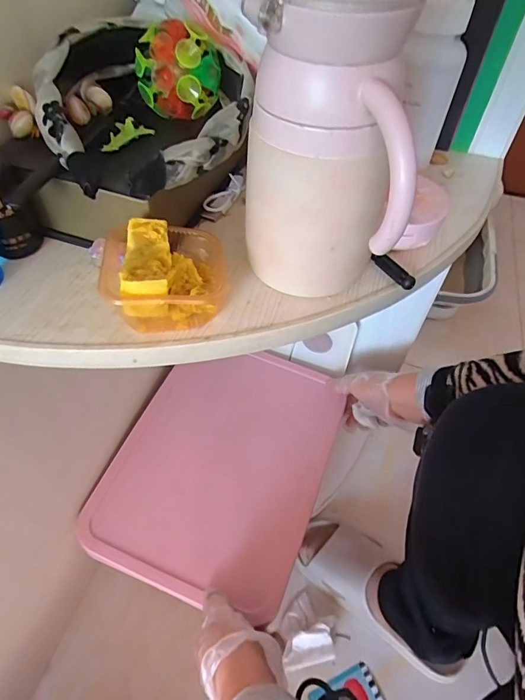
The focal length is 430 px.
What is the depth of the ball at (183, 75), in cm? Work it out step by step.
Endpoints: (177, 19), (177, 119)
Real span ≈ 6.9 cm
Apparent span = 119 - 19 = 100 px
Depth = focal length × real span / apparent span = 430 × 6.9 / 100 = 29.7 cm
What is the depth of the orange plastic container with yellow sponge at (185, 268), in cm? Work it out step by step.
Endpoints: (97, 279), (227, 278)
Real span ≈ 7.8 cm
Apparent span = √((227 - 97)² + (279 - 278)²) = 130 px
Depth = focal length × real span / apparent span = 430 × 7.8 / 130 = 25.8 cm
